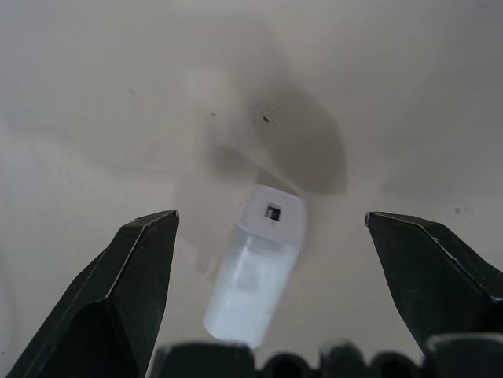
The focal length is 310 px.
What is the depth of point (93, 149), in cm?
13.9
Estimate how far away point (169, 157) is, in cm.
13.7
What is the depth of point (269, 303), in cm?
11.5
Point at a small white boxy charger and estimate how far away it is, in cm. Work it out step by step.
Location: (266, 242)
Edges: (225, 256), (287, 277)
Span in the image = sqrt((287 - 225)**2 + (277 - 256)**2) = 65 px
True span ~ 2.4 cm
Distance = focal length * true span / span in the image = 310 * 2.4 / 65 = 11.4 cm
